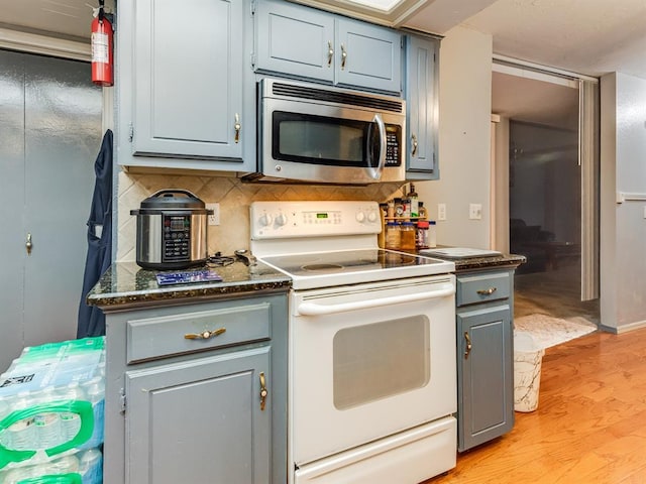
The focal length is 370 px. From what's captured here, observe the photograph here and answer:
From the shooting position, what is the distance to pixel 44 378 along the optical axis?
4.16 feet

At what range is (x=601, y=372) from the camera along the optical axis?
2.67 metres

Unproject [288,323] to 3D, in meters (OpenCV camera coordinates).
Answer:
(-0.12, 0.29, 1.31)

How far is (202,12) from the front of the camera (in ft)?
4.96

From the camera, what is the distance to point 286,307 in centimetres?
130

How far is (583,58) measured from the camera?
312 centimetres

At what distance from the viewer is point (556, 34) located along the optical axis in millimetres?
2674

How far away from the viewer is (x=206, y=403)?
46.4 inches

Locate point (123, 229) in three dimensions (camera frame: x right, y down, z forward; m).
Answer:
(-0.90, -0.06, 1.68)

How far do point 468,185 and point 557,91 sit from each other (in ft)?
6.16

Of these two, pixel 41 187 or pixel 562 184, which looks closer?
pixel 41 187

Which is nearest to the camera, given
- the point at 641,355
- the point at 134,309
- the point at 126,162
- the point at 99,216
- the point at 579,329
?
the point at 134,309

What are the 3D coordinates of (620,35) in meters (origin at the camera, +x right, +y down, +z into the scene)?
(2.18, -1.52, 2.73)

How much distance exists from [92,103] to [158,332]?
2.10 meters

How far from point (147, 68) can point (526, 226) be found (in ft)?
12.6

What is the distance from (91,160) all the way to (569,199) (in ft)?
13.9

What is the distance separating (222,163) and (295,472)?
4.01 feet

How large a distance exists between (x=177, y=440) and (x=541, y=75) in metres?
3.86

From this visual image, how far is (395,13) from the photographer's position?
183 cm

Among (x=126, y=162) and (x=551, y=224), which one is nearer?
(x=126, y=162)

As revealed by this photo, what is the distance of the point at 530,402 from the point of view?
6.99 ft

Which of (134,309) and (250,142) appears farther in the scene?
(250,142)

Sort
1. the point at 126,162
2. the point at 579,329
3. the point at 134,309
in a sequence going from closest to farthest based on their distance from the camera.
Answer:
the point at 134,309 → the point at 126,162 → the point at 579,329
